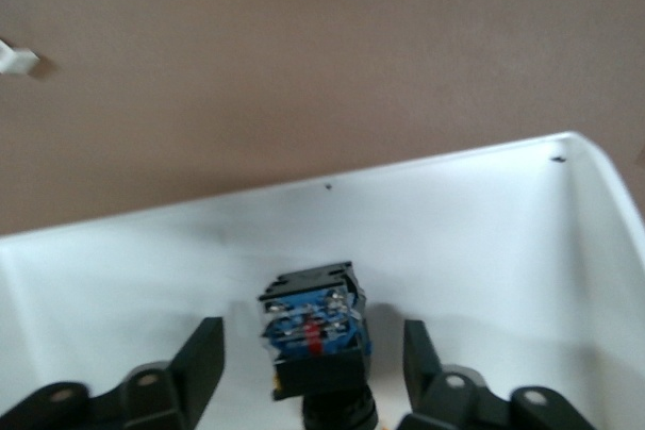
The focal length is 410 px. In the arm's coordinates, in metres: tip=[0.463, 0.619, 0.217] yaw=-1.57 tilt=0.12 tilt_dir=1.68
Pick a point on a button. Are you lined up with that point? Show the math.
Button: pixel (314, 328)
Where the gripper would land: (316, 335)
Error right in the image ≈ 0.000 m
Error up in the image ≈ 0.004 m
Image right, in the arm's axes = (cos(yaw), sin(yaw)) = (cos(-1.57), sin(-1.57)) = (0.001, -1.000)
Image up, in the arm's axes = (-sin(yaw), cos(yaw)) = (1.000, 0.001)
Move = error right × image right + error up × image up = 0.000 × (0.001, -1.000) + 0.004 × (1.000, 0.001) = (0.004, 0.000) m
New position = tip + move = (0.463, 0.619) + (0.004, 0.000) = (0.467, 0.619) m
Distance to move = √(0.004² + 0.000²) = 0.004 m
Lined up (within 0.02 m)? 0.004 < 0.02, so yes
